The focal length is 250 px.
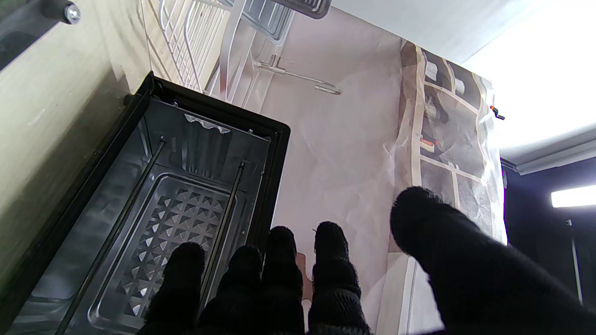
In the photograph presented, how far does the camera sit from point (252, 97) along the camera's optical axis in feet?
2.466

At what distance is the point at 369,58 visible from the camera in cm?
90.9

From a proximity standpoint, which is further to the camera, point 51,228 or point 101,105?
point 101,105

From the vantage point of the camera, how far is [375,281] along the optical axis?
66.8 centimetres

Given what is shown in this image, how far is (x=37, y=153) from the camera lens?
188 millimetres

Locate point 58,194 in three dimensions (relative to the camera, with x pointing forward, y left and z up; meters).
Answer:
(0.225, 0.204, -0.025)

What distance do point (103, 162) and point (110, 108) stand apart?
0.075 meters

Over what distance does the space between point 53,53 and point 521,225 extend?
2.843 metres

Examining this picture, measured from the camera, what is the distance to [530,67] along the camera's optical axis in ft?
3.542

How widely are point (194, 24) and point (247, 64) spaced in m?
0.392

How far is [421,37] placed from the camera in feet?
3.396

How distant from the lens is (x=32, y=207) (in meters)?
0.199

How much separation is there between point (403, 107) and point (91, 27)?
0.876 metres

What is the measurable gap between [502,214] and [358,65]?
2.281ft

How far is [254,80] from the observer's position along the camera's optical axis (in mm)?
776

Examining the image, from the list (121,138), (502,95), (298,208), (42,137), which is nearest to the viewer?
(42,137)

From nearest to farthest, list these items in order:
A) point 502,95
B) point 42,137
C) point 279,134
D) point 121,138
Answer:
point 42,137, point 121,138, point 279,134, point 502,95

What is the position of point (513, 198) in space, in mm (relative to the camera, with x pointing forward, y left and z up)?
(2072, -1865, -261)

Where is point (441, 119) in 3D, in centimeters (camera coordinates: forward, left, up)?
(88.9, -54.3, 16.7)

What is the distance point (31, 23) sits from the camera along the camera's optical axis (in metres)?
0.126

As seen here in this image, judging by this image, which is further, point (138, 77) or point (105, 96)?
point (138, 77)

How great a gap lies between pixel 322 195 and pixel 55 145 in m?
0.574

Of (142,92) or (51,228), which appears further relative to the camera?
(142,92)
